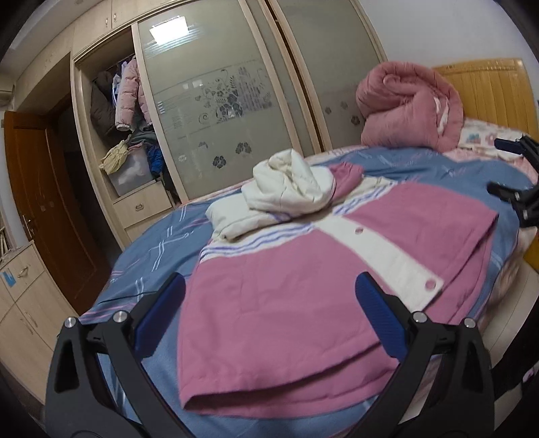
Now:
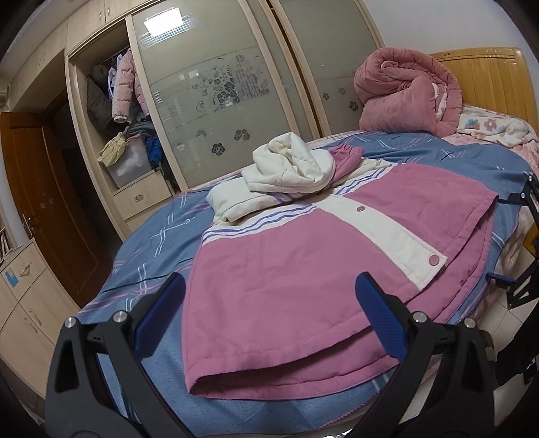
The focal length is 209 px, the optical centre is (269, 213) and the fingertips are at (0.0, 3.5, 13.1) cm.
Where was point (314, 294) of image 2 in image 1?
[307, 318]
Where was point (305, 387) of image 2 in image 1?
[296, 407]
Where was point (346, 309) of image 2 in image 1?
[339, 335]
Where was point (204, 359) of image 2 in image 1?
[198, 379]
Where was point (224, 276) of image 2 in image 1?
[219, 296]
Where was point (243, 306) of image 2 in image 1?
[237, 328]
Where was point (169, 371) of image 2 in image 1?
[165, 386]
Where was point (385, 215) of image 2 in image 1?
[383, 238]
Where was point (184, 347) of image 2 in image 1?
[179, 366]
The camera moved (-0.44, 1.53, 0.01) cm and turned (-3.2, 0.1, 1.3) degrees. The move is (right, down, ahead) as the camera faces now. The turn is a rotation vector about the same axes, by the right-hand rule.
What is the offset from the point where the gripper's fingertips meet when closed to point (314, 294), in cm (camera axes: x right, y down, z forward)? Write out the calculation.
In image 1: (307, 318)
Lens distortion: too large to triangulate
Depth by eye ~ 21.4 cm
Right of the camera ~ 5.0 cm
Down from the camera ~ 8.9 cm
From the fingertips = (right, down, depth) - fingertips = (5.0, 8.9, 21.4) - (0.0, 3.5, 13.1) = (5.0, 5.4, 8.3) cm
Is that point where the fingertips would close? no
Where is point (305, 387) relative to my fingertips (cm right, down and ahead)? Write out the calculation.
In image 1: (296, 407)
Lens distortion: too large to triangulate
Depth by eye ~ 13.7 cm
Right of the camera ~ 3.3 cm
Down from the camera ~ 15.7 cm
From the fingertips = (right, down, depth) - fingertips = (3.3, 15.7, 13.7) - (0.0, 3.5, 13.1) = (3.3, 12.2, 0.6) cm
Is that point where the fingertips would close? no
